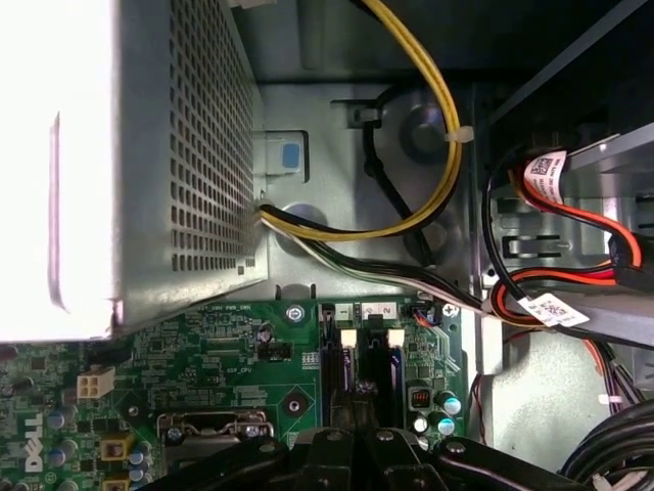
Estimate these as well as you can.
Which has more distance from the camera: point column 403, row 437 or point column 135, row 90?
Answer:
point column 403, row 437
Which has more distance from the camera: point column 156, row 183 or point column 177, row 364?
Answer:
point column 177, row 364
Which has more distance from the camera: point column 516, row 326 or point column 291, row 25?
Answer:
point column 516, row 326
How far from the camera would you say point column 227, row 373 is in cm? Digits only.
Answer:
19.0
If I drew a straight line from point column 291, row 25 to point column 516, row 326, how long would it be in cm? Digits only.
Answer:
17.5
